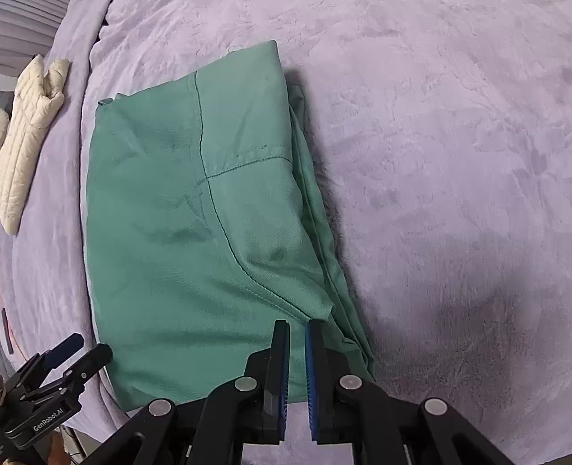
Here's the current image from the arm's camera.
[INFO] the spot at pixel 385,147 z-depth (centimeters): 18
[INFO] measured depth of the spot at pixel 245,311 (centimeters): 16
[INFO] camera range to the spot at pixel 427,219 (centimeters): 16
